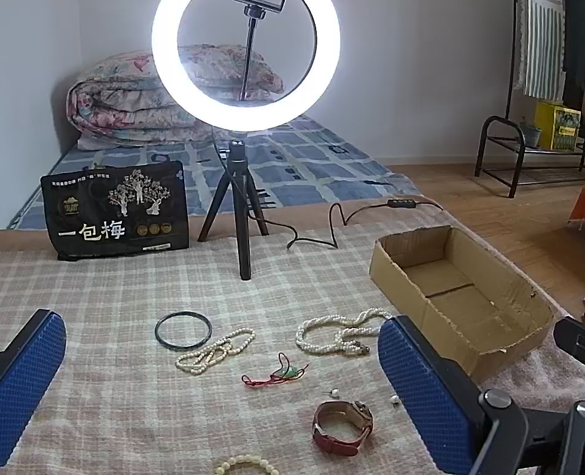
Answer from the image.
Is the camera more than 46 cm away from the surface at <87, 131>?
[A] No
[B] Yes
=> B
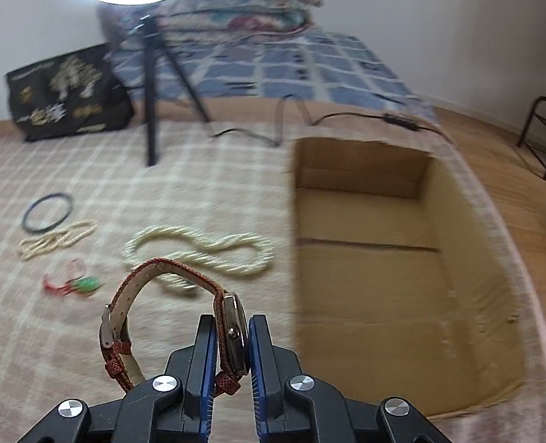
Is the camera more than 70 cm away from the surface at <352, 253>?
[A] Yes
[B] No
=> B
